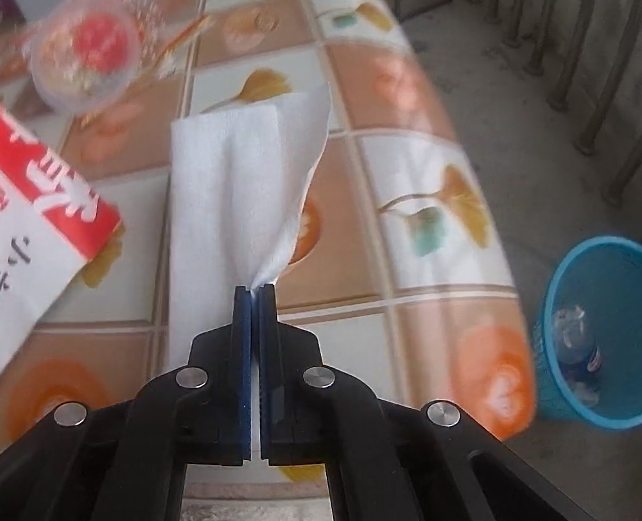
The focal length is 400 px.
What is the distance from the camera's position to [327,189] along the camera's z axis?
6.26 inches

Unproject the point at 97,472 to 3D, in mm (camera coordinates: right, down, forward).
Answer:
(-39, 42, 59)

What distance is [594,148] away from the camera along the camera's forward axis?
2.408 feet

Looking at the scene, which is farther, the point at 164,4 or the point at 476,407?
the point at 164,4

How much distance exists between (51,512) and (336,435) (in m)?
0.050

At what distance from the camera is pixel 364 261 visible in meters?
0.143

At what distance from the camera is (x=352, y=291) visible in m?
0.138

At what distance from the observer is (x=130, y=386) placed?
0.420 feet

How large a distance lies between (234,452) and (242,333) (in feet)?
0.113

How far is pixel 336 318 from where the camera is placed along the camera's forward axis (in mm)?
133

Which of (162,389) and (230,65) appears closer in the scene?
(162,389)

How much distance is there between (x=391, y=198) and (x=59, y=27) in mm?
250

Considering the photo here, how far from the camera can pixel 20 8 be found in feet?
2.276

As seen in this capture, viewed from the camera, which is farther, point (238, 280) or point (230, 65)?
point (230, 65)

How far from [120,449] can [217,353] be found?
3.7cm

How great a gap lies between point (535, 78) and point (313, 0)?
887 millimetres

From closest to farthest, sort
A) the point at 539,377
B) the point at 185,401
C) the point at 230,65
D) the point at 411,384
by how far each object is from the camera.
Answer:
the point at 185,401, the point at 411,384, the point at 230,65, the point at 539,377

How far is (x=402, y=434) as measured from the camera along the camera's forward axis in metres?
0.074

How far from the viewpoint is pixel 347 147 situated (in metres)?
0.170

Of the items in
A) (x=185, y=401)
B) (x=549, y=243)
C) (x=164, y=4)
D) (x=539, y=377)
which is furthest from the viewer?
(x=549, y=243)

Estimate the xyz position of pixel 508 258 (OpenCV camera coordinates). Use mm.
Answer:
(330, 5, 647)

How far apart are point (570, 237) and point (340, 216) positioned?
0.687 meters

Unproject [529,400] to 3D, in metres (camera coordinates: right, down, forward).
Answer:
(0.082, 0.056, 0.135)
